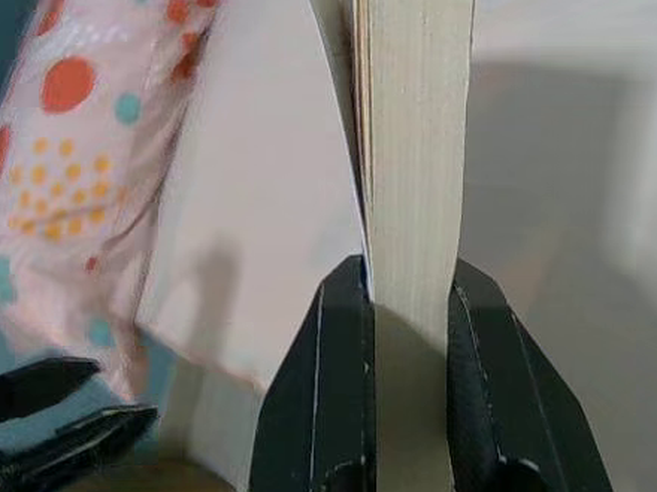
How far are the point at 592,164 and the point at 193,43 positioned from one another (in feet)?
1.647

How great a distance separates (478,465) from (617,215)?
0.193 metres

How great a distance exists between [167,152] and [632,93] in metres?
0.489

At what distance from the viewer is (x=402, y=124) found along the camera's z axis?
0.081 metres

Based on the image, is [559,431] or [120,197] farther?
[120,197]

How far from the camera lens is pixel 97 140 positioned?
2.002 feet

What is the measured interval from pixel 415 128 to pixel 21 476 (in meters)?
0.309

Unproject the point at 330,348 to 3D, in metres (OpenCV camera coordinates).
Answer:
(0.000, 0.013, 0.078)

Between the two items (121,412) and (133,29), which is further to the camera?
(133,29)

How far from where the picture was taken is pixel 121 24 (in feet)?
2.066

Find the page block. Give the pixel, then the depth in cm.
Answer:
(414, 69), 7.9 cm

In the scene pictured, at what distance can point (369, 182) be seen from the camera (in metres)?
0.082

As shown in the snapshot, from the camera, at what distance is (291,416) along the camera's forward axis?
2.82 inches

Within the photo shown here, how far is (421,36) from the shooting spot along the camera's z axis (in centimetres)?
7.8

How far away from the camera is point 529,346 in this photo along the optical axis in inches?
3.06

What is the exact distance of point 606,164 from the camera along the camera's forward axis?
0.245 metres

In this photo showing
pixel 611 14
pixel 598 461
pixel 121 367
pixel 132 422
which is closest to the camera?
pixel 598 461

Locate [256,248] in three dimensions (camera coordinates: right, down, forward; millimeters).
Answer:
(-51, 1, 430)
